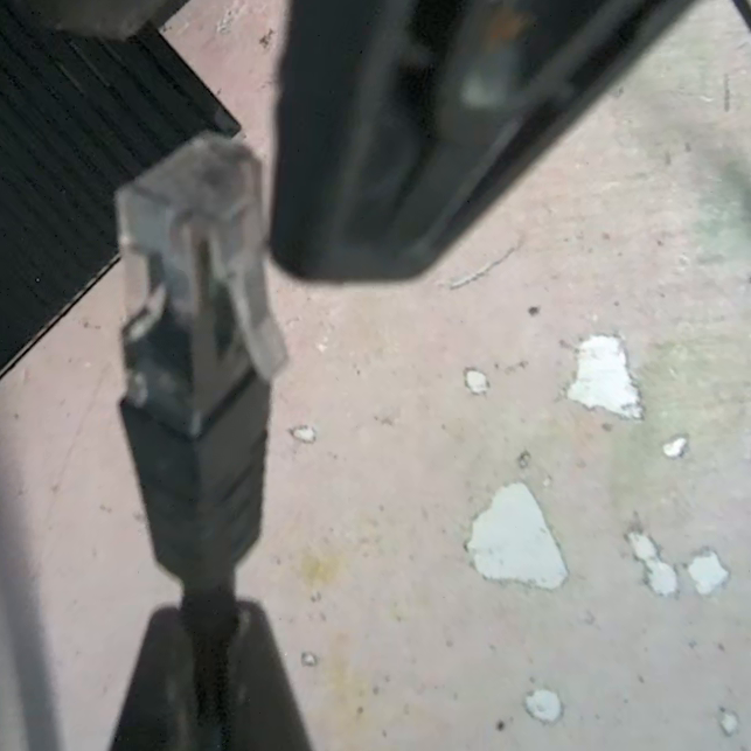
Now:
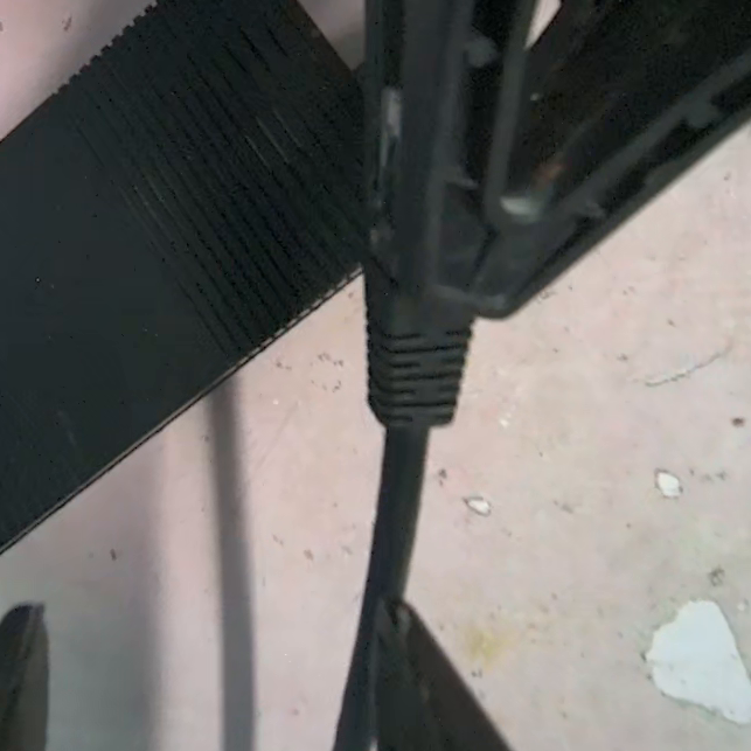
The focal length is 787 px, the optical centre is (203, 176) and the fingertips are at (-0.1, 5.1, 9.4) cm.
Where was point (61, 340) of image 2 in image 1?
out of view
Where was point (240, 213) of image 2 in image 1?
[17, 163]
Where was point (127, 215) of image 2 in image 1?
out of view
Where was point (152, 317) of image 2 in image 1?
out of view
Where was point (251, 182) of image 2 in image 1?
[29, 130]
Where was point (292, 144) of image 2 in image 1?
[69, 81]
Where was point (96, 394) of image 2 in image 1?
out of view
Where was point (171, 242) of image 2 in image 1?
out of view
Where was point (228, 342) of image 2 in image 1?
[24, 312]
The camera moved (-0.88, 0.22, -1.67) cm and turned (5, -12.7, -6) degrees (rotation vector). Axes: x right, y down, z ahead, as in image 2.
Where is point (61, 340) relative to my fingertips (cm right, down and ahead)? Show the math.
Same point in image 1: out of view, so can't triangulate
Depth ≈ 17.3 cm
Right of the camera ≈ -3.1 cm
Down from the camera ≈ 3.3 cm
From the fingertips = (right, down, depth) - fingertips = (-3.1, 3.3, 17.3) - (-0.1, 5.1, 9.4) = (-3.0, -1.8, 7.9) cm
Would closing now pinch that exact spot? no
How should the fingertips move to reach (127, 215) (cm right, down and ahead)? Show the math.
Same point in image 1: out of view, so can't triangulate
Depth ≈ 17.1 cm
Right of the camera = (x - centre x) * depth / focal length = (127 - 203) * 17.1 / 787 = -1.7 cm
Down from the camera = (y - centre y) * depth / focal length = (215 - 176) * 17.1 / 787 = 0.8 cm
From the fingertips = (right, down, depth) - fingertips = (-1.7, 0.8, 17.1) - (-0.1, 5.1, 9.4) = (-1.6, -4.3, 7.7) cm
Would closing now pinch that exact spot? no
